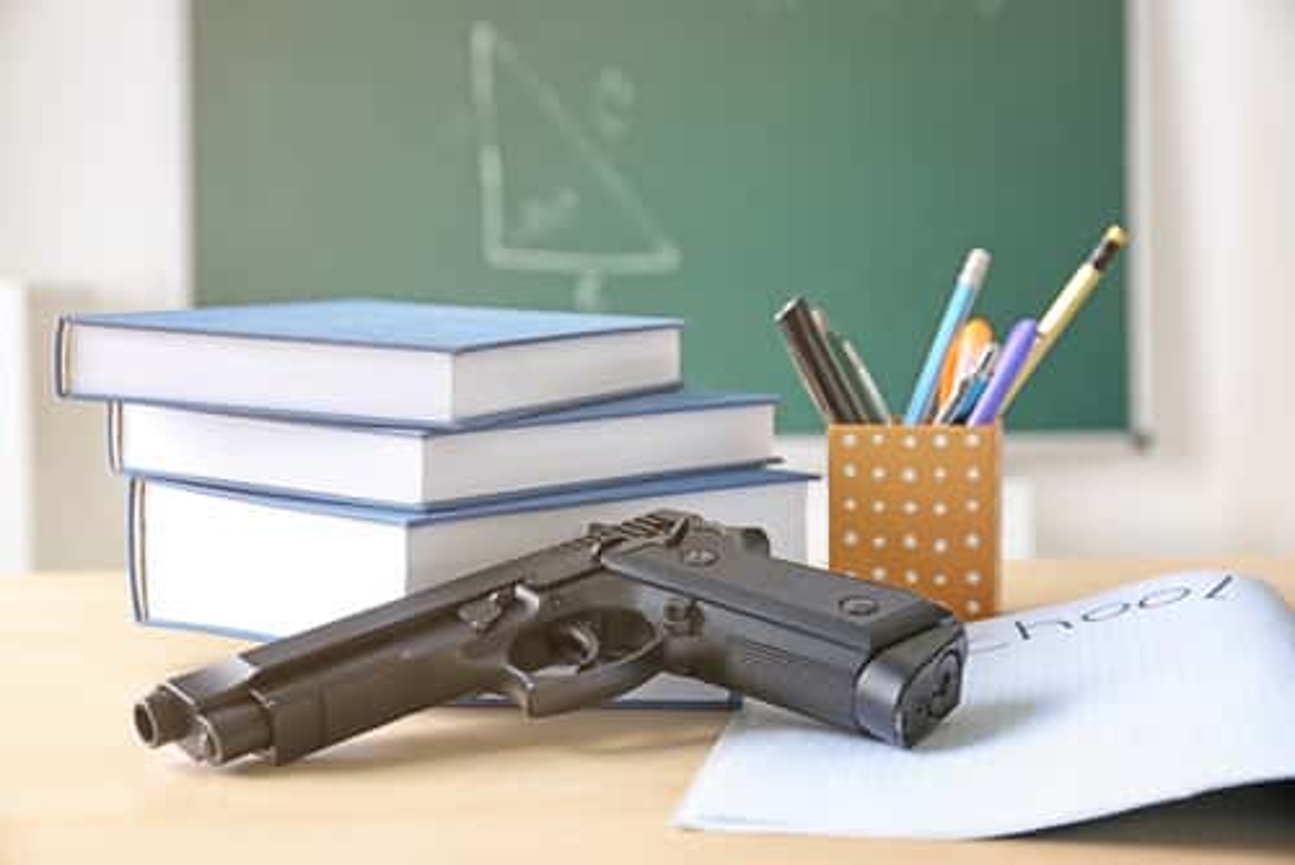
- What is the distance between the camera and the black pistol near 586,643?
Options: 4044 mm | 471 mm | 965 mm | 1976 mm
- 965 mm
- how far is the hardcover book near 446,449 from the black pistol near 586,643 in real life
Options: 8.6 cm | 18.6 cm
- 8.6 cm
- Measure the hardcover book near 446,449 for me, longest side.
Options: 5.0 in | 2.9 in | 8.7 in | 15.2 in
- 8.7 in
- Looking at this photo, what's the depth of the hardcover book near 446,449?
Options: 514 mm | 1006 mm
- 1006 mm
